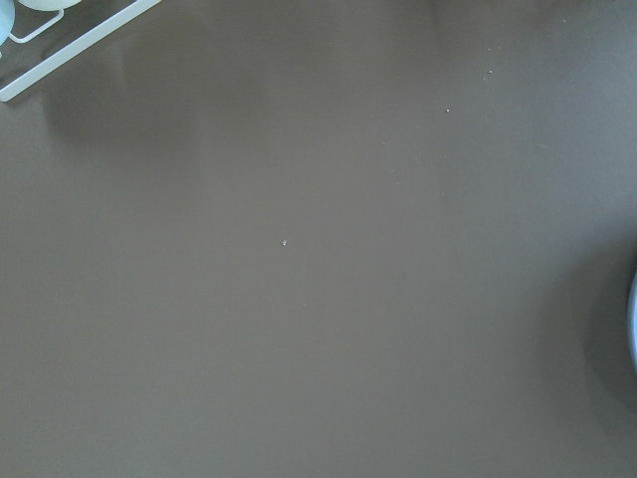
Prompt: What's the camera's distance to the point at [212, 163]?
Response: 380 millimeters

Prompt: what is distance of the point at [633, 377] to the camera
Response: 372 millimeters

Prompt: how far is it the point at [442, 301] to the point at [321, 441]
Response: 148 millimeters

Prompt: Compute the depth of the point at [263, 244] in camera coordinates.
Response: 377 millimeters

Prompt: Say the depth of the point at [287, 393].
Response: 371 millimeters

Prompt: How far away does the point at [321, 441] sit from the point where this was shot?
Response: 369 millimeters

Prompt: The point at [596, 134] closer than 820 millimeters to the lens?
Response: yes

